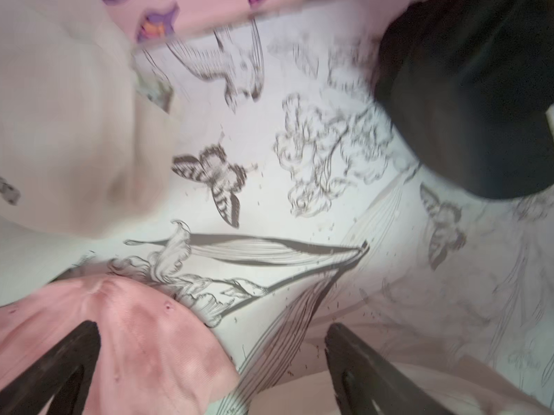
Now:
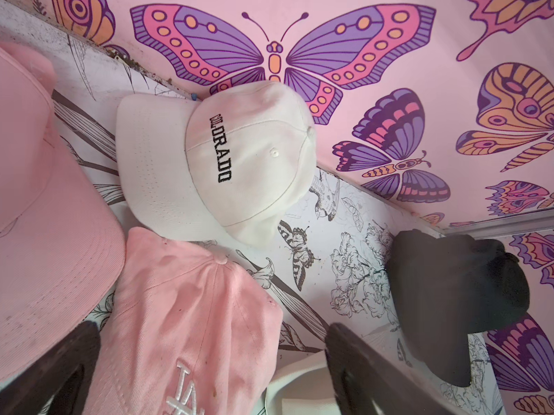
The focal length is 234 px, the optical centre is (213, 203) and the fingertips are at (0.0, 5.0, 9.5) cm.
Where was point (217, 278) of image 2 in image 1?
[94, 313]
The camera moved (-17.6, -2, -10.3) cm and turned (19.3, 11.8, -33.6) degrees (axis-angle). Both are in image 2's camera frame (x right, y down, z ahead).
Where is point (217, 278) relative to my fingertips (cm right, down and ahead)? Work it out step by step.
In image 1: (94, 313)
Lens distortion: small
Corrected for the turn = (94, 313) rotated by (-19.3, -11.8, 33.6) degrees = (-98, 312)
Shift in x = -98 - 217 = -315 px
Pixels from centre = -98 - 213 = -311 px
Depth = (focal length * move right - pixels from centre * move ahead) / shift = (234 * (-17.6) - (-311) * (-10.3)) / (-315) = (-4118.4 - 3203.3) / (-315) = -7321.7 / (-315) = 23.2 cm
Right of the camera ≈ 0.4 cm
Down from the camera ≈ 7.0 cm
From the fingertips = (right, down, depth) - fingertips = (0.4, 7.0, 23.2) - (0.0, 5.0, 9.5) = (0.4, 2.0, 13.7) cm
Between the fingers? no
